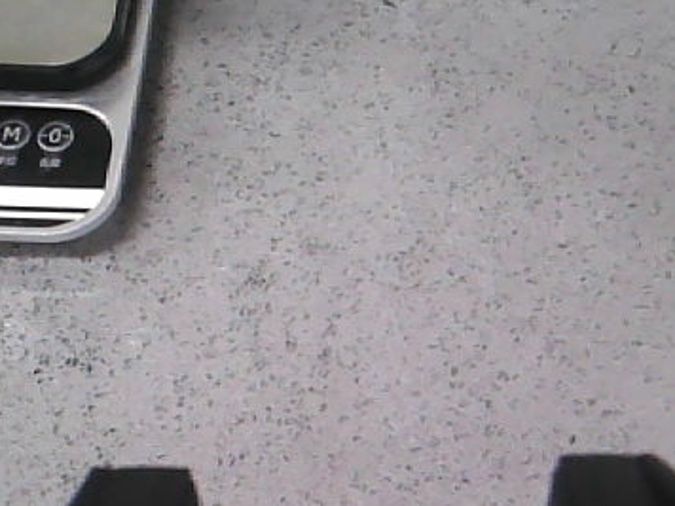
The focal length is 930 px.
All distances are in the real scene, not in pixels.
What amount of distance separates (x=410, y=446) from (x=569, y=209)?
0.344 feet

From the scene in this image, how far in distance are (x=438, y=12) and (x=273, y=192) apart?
0.354 feet

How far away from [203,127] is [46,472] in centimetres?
13.6

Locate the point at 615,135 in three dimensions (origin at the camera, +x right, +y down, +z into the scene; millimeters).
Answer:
(102, -43, 345)

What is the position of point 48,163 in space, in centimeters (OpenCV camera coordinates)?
(-9.6, -2.9, 31.3)

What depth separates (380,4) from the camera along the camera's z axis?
0.379 m

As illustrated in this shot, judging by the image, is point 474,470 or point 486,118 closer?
point 474,470

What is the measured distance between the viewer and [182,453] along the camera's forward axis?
11.17 inches

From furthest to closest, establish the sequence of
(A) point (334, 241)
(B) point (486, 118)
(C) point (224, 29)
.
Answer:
(C) point (224, 29), (B) point (486, 118), (A) point (334, 241)

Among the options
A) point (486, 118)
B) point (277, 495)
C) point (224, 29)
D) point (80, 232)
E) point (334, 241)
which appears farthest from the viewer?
point (224, 29)

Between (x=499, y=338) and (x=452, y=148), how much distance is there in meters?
0.078

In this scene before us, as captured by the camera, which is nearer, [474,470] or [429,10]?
[474,470]

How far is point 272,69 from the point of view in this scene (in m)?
0.362

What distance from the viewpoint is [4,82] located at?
1.062 ft

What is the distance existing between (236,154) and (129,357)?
8.6 cm

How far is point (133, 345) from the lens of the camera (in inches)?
11.90

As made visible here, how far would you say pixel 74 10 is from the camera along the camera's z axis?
0.329 metres

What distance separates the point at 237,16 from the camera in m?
0.376

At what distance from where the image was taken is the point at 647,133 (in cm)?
34.5

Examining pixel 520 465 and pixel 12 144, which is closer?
pixel 520 465

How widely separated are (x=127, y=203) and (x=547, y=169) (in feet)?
0.493

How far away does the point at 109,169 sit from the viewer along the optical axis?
312mm

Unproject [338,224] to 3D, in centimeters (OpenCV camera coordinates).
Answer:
(0.0, -1.0, 32.6)
